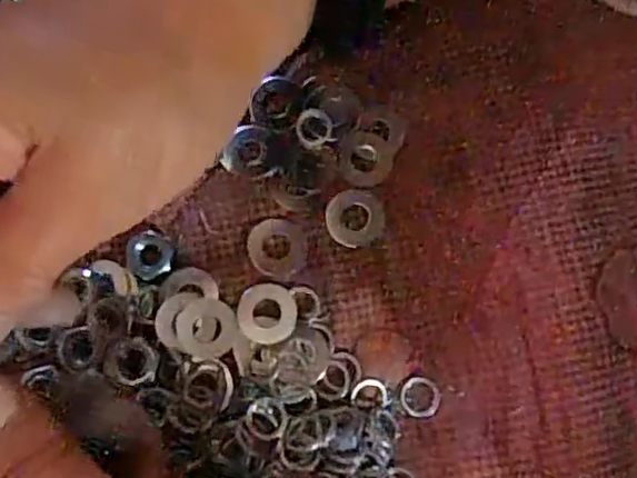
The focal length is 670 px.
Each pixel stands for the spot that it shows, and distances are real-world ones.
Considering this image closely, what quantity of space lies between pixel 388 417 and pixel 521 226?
87mm

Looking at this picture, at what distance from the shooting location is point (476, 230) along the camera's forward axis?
0.830ft

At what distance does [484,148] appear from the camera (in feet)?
0.850

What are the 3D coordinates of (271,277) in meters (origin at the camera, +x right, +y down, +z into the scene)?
(-0.017, 0.014, 0.241)

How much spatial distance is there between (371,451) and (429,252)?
7.4 centimetres

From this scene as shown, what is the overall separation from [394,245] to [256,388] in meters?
0.072

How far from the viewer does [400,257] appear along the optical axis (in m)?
0.247

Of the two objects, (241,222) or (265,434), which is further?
(241,222)

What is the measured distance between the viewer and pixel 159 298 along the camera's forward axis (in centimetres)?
23.6

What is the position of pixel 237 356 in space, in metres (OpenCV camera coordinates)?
(-0.029, 0.041, 0.234)

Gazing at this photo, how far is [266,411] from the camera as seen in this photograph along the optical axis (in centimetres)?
22.6

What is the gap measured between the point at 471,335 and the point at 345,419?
0.056m

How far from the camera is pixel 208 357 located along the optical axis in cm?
23.4

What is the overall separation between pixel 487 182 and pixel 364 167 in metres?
0.047

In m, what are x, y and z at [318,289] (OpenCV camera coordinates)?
(0.000, 0.018, 0.242)

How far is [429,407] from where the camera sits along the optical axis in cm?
24.2

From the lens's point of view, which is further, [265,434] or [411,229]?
[411,229]

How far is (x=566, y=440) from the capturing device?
0.244 metres

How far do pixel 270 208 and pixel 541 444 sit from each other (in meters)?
0.128

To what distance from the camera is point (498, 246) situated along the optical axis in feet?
0.828
